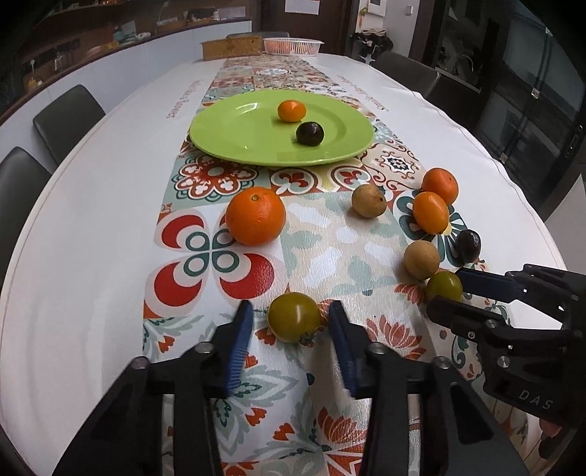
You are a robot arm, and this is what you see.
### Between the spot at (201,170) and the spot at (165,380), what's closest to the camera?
spot at (165,380)

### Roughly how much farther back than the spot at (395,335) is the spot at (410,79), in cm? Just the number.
39.6

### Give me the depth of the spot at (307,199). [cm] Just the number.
18.4

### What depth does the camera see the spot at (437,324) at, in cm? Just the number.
12.8

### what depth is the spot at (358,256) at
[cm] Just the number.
15.6

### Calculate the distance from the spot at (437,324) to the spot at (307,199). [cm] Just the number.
14.2

